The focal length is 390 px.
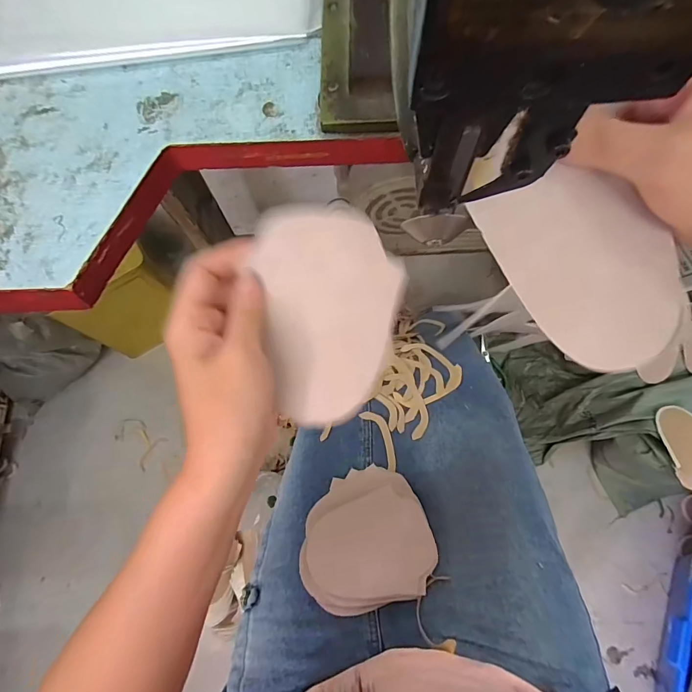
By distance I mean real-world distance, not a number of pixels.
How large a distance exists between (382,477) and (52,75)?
555 millimetres

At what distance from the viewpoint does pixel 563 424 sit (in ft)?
3.005

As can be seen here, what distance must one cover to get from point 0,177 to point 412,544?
0.539 metres

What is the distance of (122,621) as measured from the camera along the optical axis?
0.719ft

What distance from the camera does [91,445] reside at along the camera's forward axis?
1.043 m

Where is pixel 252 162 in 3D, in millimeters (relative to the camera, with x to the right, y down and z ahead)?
(-97, -191, 406)

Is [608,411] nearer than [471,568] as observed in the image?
No

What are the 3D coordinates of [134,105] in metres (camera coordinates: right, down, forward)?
(-0.214, -0.243, 0.396)

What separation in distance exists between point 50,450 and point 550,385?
4.309ft

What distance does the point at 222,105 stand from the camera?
39.4cm

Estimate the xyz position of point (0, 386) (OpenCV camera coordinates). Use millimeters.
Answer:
(-910, 108, 1031)

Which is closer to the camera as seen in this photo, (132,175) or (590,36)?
(590,36)

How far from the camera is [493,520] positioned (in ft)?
1.318

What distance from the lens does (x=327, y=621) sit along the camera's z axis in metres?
0.373

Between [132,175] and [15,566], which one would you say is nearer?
[132,175]

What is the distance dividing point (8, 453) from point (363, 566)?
1.115 meters

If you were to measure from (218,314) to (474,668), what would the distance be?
1.134 ft

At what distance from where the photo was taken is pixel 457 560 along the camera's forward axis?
0.396 meters

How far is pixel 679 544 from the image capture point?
0.903 metres

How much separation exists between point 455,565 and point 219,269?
1.195 ft

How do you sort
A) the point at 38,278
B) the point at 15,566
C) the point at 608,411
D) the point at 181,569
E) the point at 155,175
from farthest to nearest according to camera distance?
the point at 15,566
the point at 608,411
the point at 155,175
the point at 38,278
the point at 181,569

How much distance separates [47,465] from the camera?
1.052 meters

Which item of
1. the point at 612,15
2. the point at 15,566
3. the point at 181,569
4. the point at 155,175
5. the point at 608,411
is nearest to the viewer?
the point at 612,15
